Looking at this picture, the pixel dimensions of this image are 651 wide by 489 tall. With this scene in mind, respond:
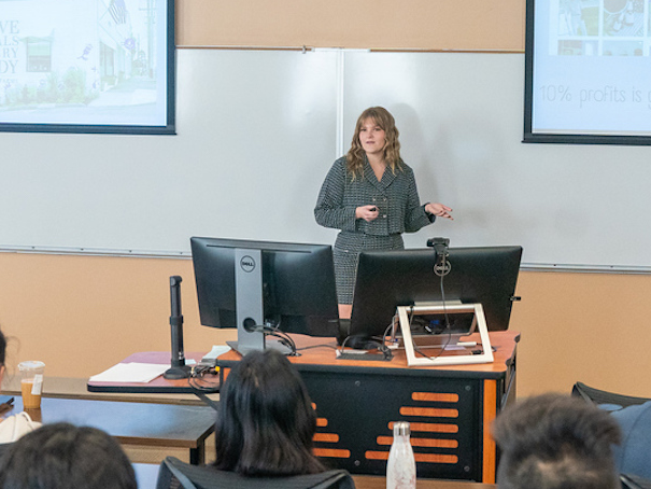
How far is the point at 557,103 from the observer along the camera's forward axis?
493cm

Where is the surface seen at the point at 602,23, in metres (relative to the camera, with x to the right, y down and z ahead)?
(1.27, -1.02, 4.85)

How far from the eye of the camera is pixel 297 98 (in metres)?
5.17

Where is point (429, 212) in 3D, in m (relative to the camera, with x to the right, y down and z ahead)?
(0.48, -0.14, 4.89)

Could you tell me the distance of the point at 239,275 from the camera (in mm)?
3299

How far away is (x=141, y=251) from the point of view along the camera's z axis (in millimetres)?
5454

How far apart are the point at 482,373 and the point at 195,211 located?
2.66 m

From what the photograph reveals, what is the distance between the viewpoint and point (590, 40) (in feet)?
16.0

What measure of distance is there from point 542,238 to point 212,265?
2.15 meters

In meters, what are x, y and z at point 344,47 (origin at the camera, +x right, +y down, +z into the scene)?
(0.09, -0.93, 5.11)

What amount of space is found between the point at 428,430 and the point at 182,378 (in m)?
0.84

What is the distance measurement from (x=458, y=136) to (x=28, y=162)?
2.16 meters

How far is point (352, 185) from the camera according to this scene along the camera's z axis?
4.89m

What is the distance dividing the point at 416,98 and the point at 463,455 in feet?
7.87

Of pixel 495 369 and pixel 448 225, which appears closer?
pixel 495 369

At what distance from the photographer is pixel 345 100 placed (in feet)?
16.8

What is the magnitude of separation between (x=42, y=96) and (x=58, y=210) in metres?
0.57

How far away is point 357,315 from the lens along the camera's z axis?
10.4ft

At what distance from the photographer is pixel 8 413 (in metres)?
2.82

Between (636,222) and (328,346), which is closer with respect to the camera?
(328,346)

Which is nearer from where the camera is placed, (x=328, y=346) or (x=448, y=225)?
(x=328, y=346)
